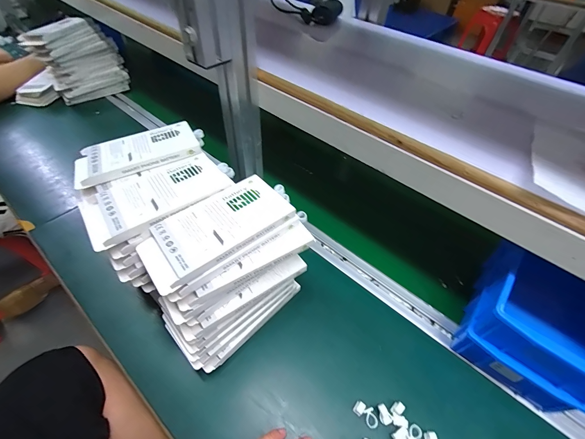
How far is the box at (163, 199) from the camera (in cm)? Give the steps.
Edge pixels: (87, 233), (231, 180)
True size ≈ 17.6 cm
Size in pixels = sqrt((231 - 87)^2 + (233 - 180)^2) = 153 px
Focal length ≈ 290 px
Distance = focal length * true size / size in pixels = 290 * 17.6 / 153 = 33.4 cm
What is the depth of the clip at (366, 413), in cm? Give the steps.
Edge pixels: (355, 402), (378, 425)
True size ≈ 3.7 cm
Size in pixels = sqrt((378 - 355)^2 + (425 - 402)^2) = 33 px
Distance = focal length * true size / size in pixels = 290 * 3.7 / 33 = 32.5 cm
